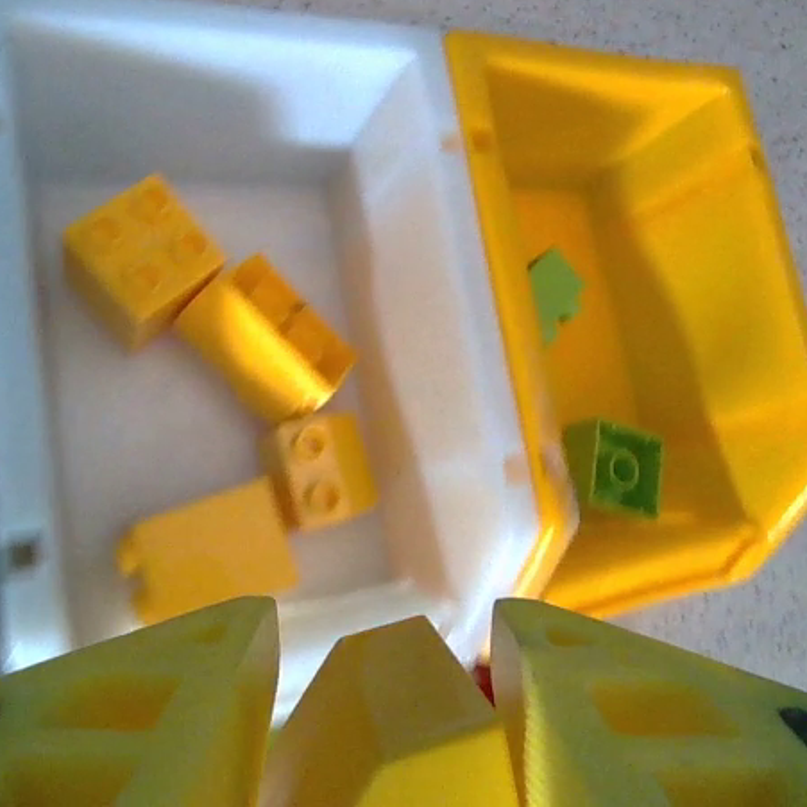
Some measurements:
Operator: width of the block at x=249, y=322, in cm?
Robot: about 4.7 cm
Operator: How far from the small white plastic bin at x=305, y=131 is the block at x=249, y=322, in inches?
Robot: about 2.6 in
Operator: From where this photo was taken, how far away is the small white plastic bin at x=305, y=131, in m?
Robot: about 0.216 m
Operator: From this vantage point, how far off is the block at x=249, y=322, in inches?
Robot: about 7.8 in
